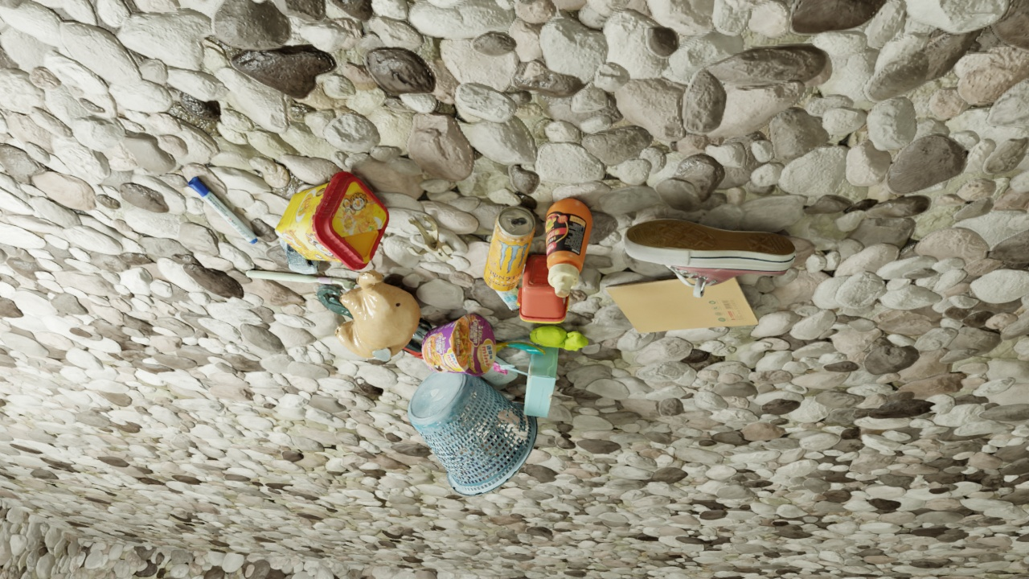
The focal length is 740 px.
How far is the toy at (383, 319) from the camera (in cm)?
126.2
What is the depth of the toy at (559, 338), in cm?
131.5
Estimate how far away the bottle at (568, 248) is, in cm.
100.9
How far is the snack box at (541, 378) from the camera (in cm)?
141.2
